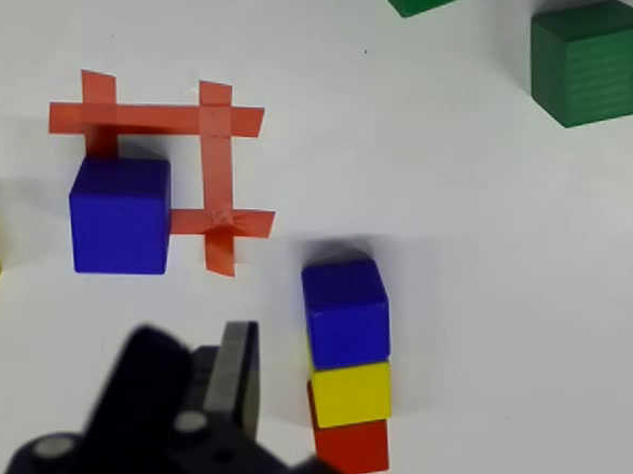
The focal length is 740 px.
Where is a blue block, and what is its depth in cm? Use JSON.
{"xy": [120, 195], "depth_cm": 38.8}
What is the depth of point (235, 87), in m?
0.414
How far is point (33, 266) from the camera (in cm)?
46.0
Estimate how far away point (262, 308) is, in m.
0.497
